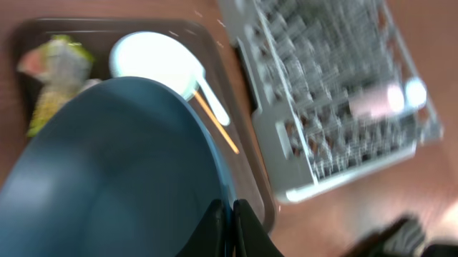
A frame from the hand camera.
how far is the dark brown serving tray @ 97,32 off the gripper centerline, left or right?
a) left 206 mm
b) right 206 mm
a
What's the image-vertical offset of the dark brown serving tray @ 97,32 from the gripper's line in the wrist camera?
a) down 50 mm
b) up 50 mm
b
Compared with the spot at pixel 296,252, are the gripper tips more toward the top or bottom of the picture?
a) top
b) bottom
a
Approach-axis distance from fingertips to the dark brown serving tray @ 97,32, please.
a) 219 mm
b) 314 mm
b
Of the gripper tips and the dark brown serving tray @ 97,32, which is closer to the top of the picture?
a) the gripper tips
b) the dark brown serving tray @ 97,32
b
